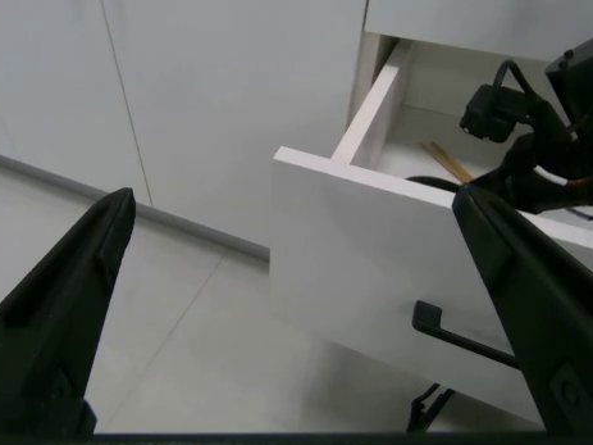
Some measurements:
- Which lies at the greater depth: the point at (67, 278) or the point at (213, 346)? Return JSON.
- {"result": "point at (213, 346)"}
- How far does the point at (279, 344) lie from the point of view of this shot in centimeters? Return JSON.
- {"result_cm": 75.5}
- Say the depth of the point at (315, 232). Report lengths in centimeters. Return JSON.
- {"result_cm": 35.0}
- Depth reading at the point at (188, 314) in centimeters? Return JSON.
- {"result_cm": 78.5}
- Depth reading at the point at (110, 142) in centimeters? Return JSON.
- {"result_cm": 76.0}
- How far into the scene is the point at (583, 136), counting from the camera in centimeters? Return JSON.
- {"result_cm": 33.1}
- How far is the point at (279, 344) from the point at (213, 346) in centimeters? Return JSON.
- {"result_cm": 12.1}
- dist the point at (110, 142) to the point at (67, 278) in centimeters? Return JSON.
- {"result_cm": 75.3}
